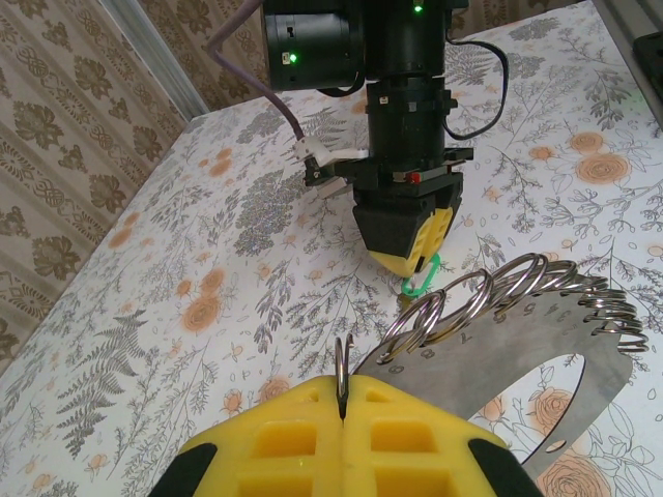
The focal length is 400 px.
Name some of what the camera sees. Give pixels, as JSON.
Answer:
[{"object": "keyring", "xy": [343, 381]}]

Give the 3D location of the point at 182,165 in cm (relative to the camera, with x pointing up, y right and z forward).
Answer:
(14.3, -26.0, 68.7)

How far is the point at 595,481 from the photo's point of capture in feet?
0.694

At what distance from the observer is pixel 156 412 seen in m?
0.354

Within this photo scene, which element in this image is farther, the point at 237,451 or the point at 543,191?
the point at 543,191

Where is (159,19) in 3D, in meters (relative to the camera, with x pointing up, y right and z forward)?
(0.428, -0.327, 0.743)

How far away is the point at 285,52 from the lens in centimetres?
24.9

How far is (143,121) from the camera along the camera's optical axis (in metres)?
0.763

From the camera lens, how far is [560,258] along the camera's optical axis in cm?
30.5

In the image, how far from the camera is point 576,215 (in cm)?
32.4

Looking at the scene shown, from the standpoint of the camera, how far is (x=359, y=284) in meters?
0.364

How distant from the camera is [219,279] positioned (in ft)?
1.459

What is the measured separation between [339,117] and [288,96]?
168mm

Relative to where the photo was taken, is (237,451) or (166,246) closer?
(237,451)

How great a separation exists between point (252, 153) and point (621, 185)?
472mm

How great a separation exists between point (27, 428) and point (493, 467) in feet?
1.652

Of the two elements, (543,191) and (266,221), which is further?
(266,221)

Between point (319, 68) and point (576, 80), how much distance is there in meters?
0.336
